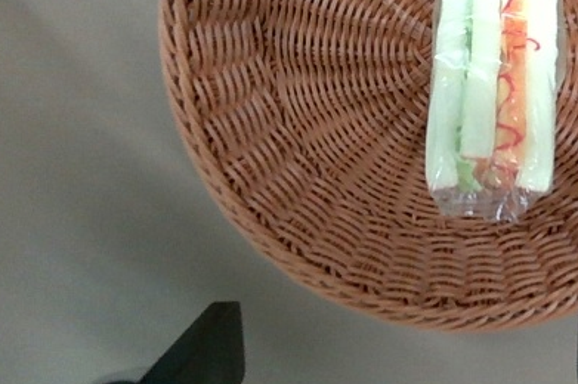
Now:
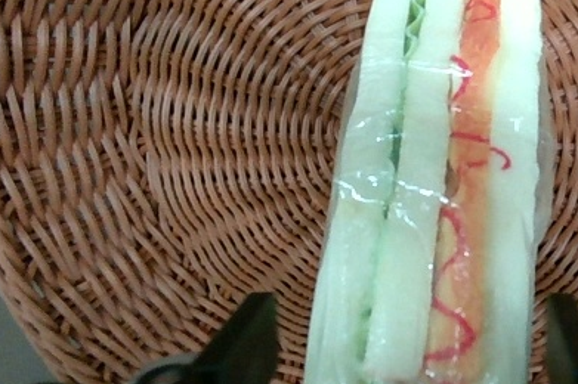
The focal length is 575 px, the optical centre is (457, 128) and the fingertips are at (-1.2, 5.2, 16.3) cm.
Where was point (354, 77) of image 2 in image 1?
[438, 0]
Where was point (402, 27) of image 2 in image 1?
out of view
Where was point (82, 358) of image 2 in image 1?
[248, 208]
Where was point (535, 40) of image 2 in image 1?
out of view
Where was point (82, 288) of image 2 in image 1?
[243, 163]
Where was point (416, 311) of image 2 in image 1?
[488, 125]
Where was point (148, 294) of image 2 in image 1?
[283, 172]
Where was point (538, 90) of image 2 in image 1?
[556, 4]
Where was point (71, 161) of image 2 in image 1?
[232, 76]
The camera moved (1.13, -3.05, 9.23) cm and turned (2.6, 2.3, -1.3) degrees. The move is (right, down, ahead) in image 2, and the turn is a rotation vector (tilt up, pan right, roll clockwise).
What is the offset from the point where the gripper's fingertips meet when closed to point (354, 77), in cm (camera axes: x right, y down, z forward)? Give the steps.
Same point in image 1: (438, 0)
Lens distortion: small
Without the rotation = (438, 0) rotated by (-2.6, -2.3, 1.3) degrees = (418, 26)
Parallax in x = 418 - 354 = 64 px
Pixels from centre = 418 - 457 = -39 px
Depth = (focal length · move right - pixels from centre · move ahead) / parallax = (575 · 1.13 - (-39) · 9.23) / 64 = (649.75 - (-359.97)) / 64 = 1009.72 / 64 = 15.8 cm
Right of the camera = (x - centre x) · depth / focal length = (354 - 457) · 15.8 / 575 = -2.8 cm
Down from the camera = (y - centre y) · depth / focal length = (77 - 128) · 15.8 / 575 = -1.4 cm
Offset = (right, down, depth) - fingertips = (-2.8, -1.4, 15.8) - (-1.2, 5.2, 16.3) = (-1.6, -6.6, -0.5) cm
Between the fingers? no
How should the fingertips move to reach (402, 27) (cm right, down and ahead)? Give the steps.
Same point in image 1: out of view, so can't triangulate
Depth ≈ 15.8 cm
Right of the camera = (x - centre x) · depth / focal length = (402 - 457) · 15.8 / 575 = -1.5 cm
Down from the camera = (y - centre y) · depth / focal length = (27 - 128) · 15.8 / 575 = -2.8 cm
Offset = (right, down, depth) - fingertips = (-1.5, -2.8, 15.8) - (-1.2, 5.2, 16.3) = (-0.3, -8.0, -0.5) cm
Between the fingers? no
